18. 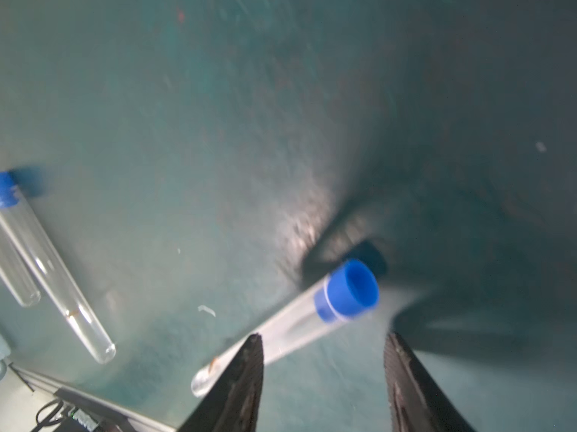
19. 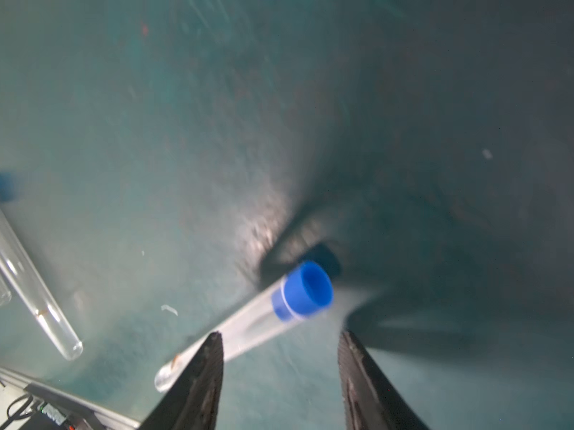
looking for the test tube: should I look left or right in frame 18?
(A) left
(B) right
A
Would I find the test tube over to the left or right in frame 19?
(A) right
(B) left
B
